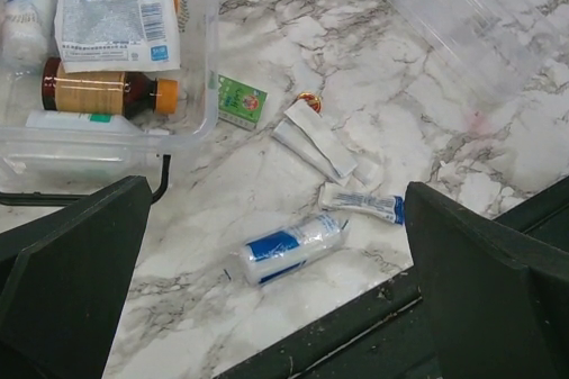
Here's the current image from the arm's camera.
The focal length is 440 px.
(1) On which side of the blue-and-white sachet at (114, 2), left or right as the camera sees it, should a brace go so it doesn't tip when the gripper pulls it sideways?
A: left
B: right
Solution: B
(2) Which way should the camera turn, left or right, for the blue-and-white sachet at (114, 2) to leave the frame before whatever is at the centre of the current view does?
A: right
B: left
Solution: A
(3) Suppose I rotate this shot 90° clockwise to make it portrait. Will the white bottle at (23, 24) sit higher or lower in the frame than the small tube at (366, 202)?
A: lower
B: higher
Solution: B
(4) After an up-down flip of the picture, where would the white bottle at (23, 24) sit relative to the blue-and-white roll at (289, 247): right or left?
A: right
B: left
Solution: B
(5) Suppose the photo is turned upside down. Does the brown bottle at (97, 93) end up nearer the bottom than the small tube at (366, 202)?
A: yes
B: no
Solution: A
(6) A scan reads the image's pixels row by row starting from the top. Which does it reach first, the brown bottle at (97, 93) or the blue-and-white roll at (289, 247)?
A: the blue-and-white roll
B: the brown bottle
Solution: B
